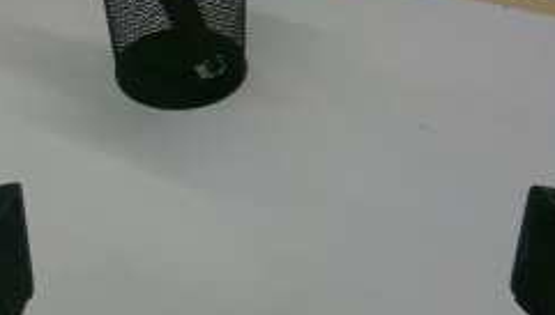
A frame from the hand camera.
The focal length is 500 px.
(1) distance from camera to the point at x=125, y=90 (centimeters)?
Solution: 29.4 centimeters
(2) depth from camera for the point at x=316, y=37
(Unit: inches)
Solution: 13.8 inches
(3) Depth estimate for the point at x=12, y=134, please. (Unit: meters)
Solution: 0.265 meters
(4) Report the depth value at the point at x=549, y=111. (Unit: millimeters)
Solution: 304 millimeters
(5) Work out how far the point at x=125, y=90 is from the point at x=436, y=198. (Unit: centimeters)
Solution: 18.3 centimeters
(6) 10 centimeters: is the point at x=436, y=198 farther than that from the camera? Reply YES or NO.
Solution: YES
